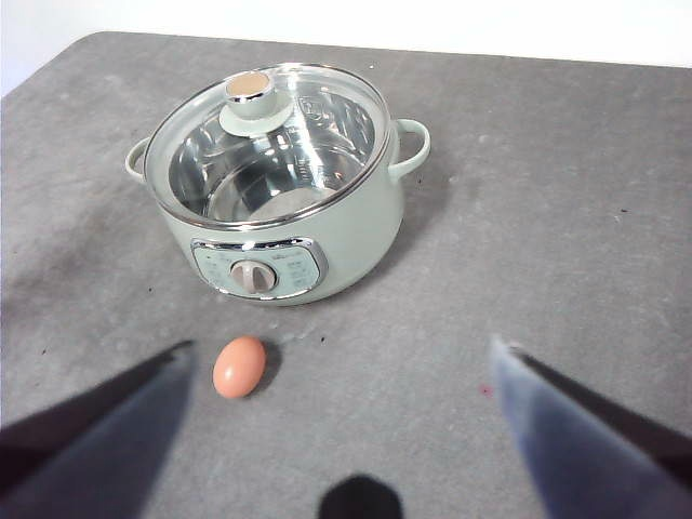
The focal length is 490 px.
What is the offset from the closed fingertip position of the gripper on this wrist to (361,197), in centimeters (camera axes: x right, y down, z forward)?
(0.6, -7.8, 28.3)

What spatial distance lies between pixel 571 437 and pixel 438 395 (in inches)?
13.24

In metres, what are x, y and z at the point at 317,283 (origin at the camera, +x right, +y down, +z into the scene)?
(-0.034, 0.024, 0.443)

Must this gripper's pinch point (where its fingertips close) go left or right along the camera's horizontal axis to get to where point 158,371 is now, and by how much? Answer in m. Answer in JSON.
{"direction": "left", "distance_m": 0.042}

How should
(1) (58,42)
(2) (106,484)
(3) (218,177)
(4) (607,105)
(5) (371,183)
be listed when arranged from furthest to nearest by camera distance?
(1) (58,42), (4) (607,105), (3) (218,177), (5) (371,183), (2) (106,484)

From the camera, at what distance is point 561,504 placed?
0.10 m

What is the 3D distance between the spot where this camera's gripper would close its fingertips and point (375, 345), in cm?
33.3

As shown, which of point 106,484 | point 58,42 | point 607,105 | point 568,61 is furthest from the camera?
point 58,42

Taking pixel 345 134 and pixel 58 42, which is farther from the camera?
pixel 58 42

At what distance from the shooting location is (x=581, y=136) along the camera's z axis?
0.59 m

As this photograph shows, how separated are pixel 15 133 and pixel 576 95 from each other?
846mm

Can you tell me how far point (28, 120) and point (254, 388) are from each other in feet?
2.17

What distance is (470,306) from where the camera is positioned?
0.47 meters

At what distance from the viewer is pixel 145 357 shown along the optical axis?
0.49 m

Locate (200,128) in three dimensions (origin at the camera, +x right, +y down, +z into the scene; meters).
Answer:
(-0.161, -0.136, 0.512)

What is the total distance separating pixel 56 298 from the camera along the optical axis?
0.56 meters

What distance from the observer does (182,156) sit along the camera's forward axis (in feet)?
1.64

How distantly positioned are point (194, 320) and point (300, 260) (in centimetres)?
16.7

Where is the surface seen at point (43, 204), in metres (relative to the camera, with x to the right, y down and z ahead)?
(-0.420, -0.072, 0.662)

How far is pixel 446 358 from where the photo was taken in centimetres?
44.3

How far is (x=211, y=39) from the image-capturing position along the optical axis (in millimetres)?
888

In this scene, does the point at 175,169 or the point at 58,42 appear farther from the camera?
the point at 58,42

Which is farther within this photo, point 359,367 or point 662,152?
point 662,152

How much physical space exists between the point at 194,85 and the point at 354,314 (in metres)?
0.52

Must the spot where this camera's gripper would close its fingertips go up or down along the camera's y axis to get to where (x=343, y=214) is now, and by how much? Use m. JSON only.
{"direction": "up", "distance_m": 0.063}

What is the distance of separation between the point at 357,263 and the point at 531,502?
24.0 centimetres

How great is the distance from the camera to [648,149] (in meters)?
0.56
